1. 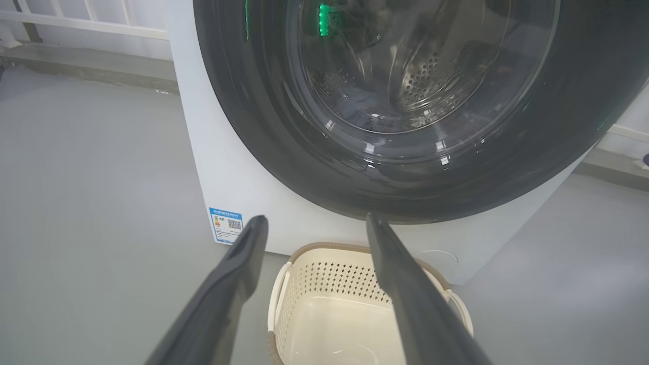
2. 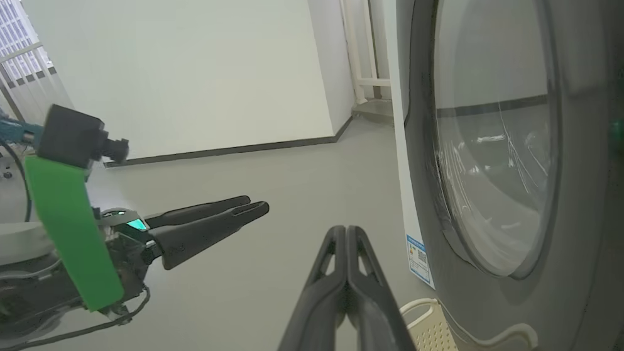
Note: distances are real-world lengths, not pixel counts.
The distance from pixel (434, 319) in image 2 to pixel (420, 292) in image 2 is 17.4 cm.
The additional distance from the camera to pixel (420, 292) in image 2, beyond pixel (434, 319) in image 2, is 16.8 cm.
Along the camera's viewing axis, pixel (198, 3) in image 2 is 159.7 cm out.
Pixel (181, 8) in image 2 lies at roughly 162.7 cm from the camera.
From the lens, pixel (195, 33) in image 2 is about 165.5 cm away.
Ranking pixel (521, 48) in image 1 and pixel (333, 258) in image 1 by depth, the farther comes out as pixel (333, 258) in image 1.
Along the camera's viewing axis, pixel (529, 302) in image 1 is 54.3 cm out.
